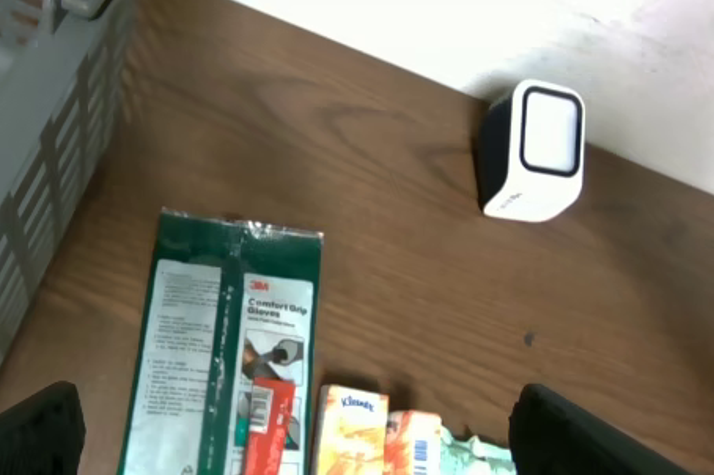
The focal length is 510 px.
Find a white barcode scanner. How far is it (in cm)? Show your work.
Location: (532, 137)
Edges: (527, 221), (533, 81)
Size in the image = sqrt((533 - 527)^2 + (221 - 81)^2) = 140 px
Physical size ≈ 14.0 cm
Distance = focal length * physical size / size in the image = 510 * 14.0 / 140 = 51.0 cm
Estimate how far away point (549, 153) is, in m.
0.496
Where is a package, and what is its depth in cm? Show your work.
Location: (235, 271)
Edges: (138, 361), (310, 374)
Size in the image = sqrt((310 - 138)^2 + (374 - 361)^2) = 172 px
Physical size ≈ 13.3 cm
Distance = focal length * physical size / size in the image = 510 * 13.3 / 172 = 39.4 cm
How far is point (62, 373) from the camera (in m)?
0.366
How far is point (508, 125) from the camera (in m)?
0.494
